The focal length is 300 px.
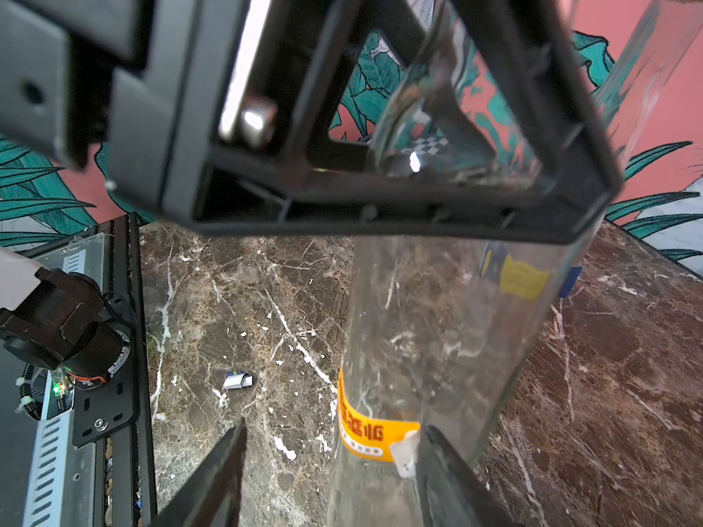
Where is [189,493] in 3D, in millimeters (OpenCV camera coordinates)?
(-36, 48, 62)

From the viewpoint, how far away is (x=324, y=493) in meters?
0.289

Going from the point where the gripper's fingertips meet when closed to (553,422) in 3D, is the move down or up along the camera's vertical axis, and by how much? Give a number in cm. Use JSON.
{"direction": "down", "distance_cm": 10.4}

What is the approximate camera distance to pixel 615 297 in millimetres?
415

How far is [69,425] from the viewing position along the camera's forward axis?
33.0 cm

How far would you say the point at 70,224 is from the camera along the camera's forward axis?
1.739 ft

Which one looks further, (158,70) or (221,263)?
(221,263)

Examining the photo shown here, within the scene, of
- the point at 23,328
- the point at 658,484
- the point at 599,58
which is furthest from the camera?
the point at 599,58

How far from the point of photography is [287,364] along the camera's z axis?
14.65 inches

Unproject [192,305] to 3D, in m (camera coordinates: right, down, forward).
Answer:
(-0.244, 0.060, 0.432)

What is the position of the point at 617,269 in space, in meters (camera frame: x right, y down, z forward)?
(0.368, 0.008, 0.442)

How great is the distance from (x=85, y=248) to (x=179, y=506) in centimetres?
65.0

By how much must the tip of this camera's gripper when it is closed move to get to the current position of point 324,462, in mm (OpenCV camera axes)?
(-23, 143, 213)

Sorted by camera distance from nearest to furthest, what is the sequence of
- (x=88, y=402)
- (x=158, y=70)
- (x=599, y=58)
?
1. (x=158, y=70)
2. (x=88, y=402)
3. (x=599, y=58)

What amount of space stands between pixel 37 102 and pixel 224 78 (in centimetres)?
3.5

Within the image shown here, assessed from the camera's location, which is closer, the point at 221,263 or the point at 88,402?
the point at 88,402

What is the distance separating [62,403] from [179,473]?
0.198 m

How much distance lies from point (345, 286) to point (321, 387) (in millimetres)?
143

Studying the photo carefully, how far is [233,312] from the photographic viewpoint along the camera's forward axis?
0.422 m

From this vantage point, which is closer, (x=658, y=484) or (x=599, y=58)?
(x=658, y=484)

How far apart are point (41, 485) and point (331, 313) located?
0.374 meters

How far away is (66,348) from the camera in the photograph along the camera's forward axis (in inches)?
11.29

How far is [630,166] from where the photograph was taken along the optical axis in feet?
1.577

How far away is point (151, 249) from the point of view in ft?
1.669

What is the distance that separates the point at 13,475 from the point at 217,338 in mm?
253

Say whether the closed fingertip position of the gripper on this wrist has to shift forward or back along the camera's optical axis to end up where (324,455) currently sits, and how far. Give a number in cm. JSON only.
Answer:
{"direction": "forward", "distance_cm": 21.7}

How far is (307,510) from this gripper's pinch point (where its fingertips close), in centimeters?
25.8
